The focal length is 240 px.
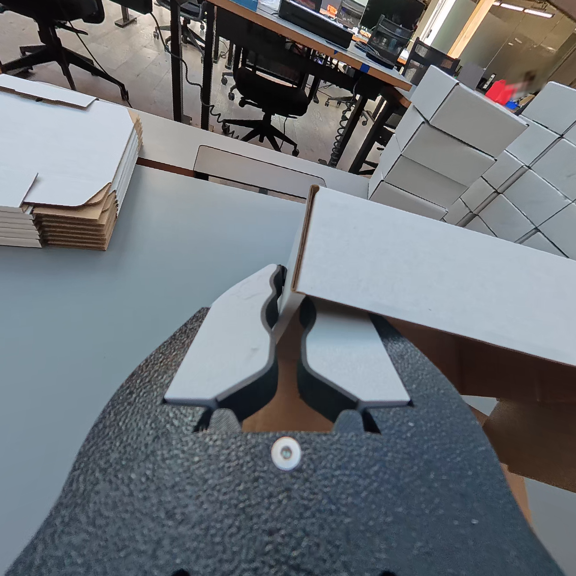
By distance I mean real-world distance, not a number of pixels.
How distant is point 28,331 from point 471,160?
2.075 feet

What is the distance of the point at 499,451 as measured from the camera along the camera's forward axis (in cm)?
18.0

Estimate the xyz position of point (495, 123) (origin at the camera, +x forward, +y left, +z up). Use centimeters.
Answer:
(38.2, -32.8, 25.9)

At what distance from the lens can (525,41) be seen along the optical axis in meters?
4.82

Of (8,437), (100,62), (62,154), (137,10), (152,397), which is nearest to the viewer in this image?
(152,397)

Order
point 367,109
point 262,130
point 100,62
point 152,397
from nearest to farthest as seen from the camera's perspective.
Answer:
point 152,397
point 262,130
point 100,62
point 367,109

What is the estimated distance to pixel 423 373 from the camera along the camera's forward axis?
69 millimetres

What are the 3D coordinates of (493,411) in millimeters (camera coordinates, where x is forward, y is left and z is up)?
(195, -167, -100)

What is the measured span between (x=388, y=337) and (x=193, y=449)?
0.211 feet

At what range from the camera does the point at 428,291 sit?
85 mm

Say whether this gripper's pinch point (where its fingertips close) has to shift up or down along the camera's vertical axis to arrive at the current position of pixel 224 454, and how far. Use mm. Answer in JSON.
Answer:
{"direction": "down", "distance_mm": 44}

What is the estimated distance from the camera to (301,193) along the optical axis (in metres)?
0.46

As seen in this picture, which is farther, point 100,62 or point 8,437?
point 100,62

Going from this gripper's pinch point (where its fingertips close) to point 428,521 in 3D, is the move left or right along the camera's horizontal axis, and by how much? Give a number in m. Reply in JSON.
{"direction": "right", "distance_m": 0.024}

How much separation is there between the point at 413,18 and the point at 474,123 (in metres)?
4.37

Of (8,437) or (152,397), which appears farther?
(8,437)

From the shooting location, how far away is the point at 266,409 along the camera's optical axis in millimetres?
211

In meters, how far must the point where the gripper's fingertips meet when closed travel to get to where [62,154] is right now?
0.30

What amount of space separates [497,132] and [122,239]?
574mm

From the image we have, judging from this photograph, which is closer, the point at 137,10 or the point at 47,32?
the point at 137,10

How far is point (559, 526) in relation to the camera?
0.24 meters

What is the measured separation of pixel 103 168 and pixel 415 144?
46.5 cm

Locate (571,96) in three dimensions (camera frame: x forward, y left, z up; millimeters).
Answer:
(405, -475, 321)

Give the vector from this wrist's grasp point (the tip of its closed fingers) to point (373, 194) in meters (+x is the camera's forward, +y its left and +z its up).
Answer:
(0.366, -0.179, 0.185)

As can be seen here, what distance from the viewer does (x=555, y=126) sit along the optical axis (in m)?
0.42

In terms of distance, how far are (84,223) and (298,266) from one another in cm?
25.3

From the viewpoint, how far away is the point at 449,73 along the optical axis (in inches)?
75.82
